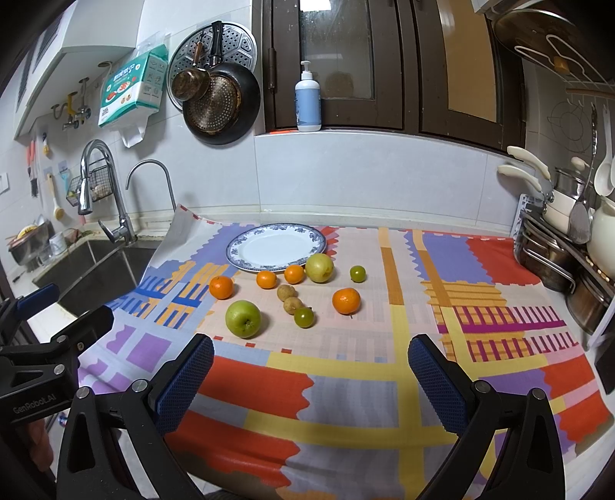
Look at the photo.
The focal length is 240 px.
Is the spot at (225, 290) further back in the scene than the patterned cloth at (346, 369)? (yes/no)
yes
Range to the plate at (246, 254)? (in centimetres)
50.1 cm
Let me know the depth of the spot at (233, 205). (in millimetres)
626 mm
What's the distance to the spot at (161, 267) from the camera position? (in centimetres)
47.0 cm
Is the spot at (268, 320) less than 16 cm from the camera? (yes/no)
no
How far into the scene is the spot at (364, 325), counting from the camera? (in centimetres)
31.9 cm
